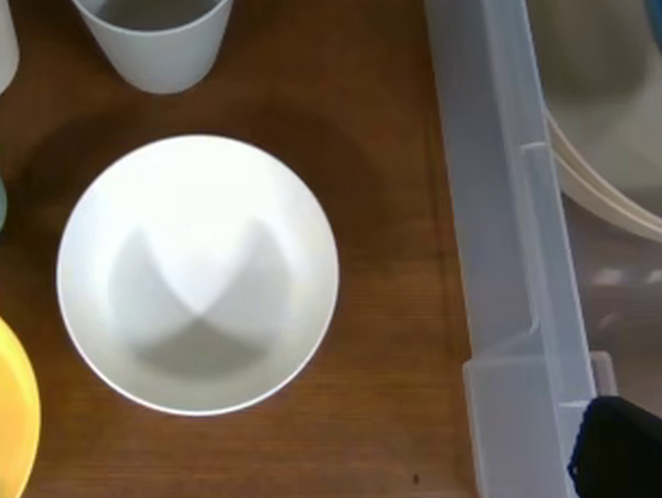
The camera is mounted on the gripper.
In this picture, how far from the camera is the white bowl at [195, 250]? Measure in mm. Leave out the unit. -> 348
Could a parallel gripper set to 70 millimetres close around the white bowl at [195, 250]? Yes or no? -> No
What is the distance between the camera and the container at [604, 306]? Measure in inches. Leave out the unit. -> 14
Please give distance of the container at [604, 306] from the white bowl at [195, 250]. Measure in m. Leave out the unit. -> 0.21
